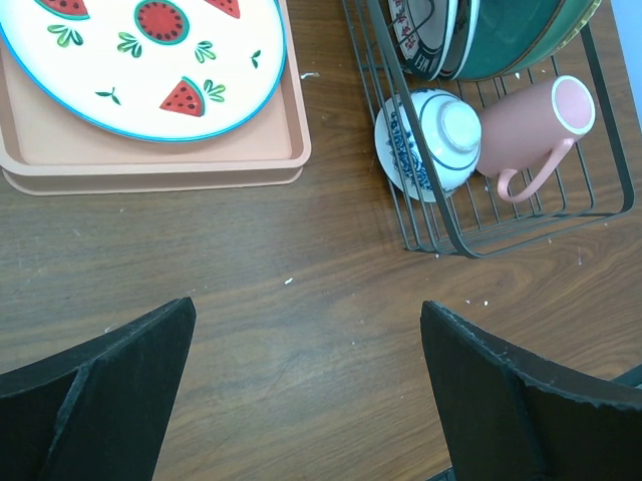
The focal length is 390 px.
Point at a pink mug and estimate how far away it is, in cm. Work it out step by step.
Location: (536, 124)
Edges: (500, 99), (561, 160)
Span in the image = √((561 - 500)² + (160 - 99)²) = 86 px
True span ≈ 8.2 cm
Depth = focal length × true span / span in the image = 390 × 8.2 / 86 = 37.2 cm
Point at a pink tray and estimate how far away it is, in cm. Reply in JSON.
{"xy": [54, 154], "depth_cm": 27.8}
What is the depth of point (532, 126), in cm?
35.3
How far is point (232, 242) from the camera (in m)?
0.34
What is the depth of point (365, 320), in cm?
38.5
